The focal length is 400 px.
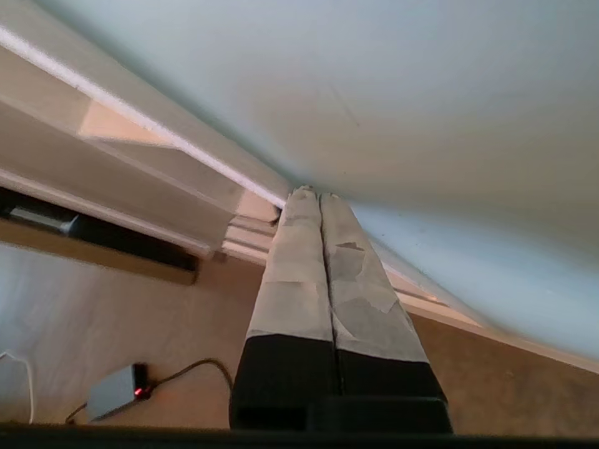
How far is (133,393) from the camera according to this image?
1.130 m

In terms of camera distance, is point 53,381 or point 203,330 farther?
point 53,381

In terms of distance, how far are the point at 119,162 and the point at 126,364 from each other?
0.743 m

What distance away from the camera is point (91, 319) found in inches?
55.58

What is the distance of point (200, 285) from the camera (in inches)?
46.74

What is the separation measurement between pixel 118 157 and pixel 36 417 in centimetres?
116.4

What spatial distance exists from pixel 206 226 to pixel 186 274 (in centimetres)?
21.3

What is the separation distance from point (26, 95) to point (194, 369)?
2.595 ft

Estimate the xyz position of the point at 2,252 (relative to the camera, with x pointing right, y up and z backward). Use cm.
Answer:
(-148.4, -13.9, -192.6)

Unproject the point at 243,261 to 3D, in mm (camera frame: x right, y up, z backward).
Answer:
(-159, -105, -1134)

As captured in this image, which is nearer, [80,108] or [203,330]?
[80,108]

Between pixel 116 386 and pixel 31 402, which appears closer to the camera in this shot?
pixel 116 386

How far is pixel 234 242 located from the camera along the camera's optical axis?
1076 mm

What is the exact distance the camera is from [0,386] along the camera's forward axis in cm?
159.6

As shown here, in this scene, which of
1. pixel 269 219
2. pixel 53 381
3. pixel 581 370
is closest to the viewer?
pixel 581 370

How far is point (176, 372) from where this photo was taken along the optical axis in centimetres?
113.8

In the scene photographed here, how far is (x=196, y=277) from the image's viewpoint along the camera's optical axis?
3.949 feet

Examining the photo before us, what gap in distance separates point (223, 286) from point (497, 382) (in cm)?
71.1

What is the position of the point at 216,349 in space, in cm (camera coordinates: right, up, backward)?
(-22.6, -34.3, -109.0)

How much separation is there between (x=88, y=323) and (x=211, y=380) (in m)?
0.634

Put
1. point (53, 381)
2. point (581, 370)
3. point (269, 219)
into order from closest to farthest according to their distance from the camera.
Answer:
point (581, 370), point (269, 219), point (53, 381)

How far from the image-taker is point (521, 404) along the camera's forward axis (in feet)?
2.381

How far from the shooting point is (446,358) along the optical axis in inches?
31.80
